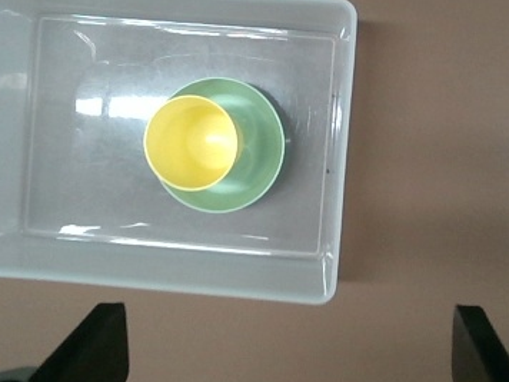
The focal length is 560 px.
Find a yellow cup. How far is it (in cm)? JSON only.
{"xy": [192, 143], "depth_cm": 47.8}
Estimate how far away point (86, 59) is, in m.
0.54
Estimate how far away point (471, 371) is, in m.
0.13
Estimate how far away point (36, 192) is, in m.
0.54
